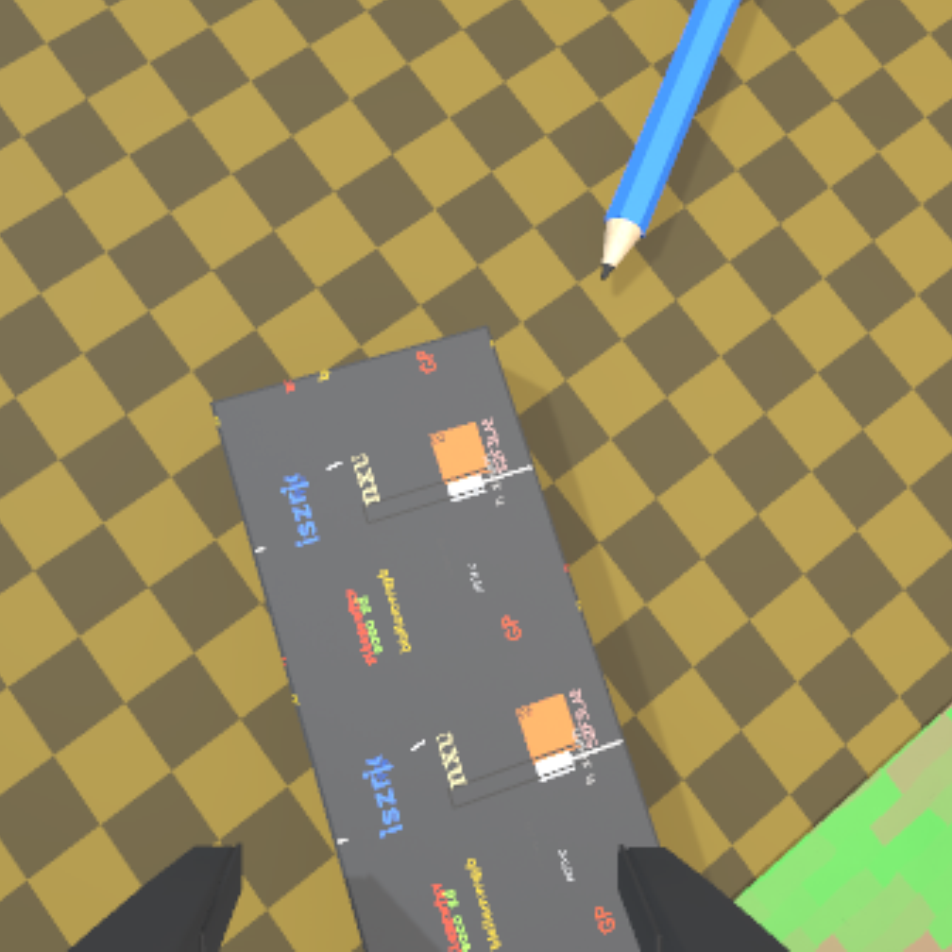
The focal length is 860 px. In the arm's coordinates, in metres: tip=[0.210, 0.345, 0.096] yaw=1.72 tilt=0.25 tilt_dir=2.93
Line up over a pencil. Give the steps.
Pencil: at (678, 94)
Going straight down, the gripper lands at: (417, 819)
Error right in the image ~ 0.061 m
Error up in the image ~ 0.154 m
Image right, in the arm's axes = (cos(yaw), sin(yaw)) = (cos(1.72), sin(1.72)) = (-0.149, 0.989)
Image up, in the arm's axes = (-sin(yaw), cos(yaw)) = (-0.989, -0.149)
Move = error right * image right + error up * image up = 0.061 * (-0.149, 0.989) + 0.154 * (-0.989, -0.149) = (-0.161, 0.037) m
Target = tip + move = (0.210, 0.345) + (-0.161, 0.037) = (0.049, 0.382) m
Distance to move = sqrt((-0.161)**2 + 0.037**2) = 0.165 m
Lined up before moving (within 0.02 m)? 0.165 >= 0.02, so no
